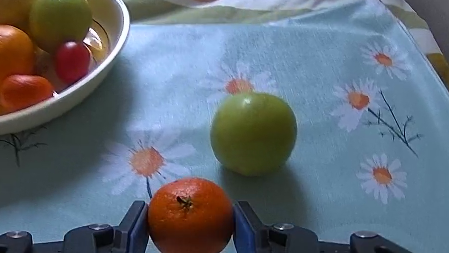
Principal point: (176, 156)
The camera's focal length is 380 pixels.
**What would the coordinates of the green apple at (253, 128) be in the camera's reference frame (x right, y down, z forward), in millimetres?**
(37, 4, 208)

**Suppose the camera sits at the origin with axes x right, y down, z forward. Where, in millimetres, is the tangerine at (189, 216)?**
(1, 32, 123)

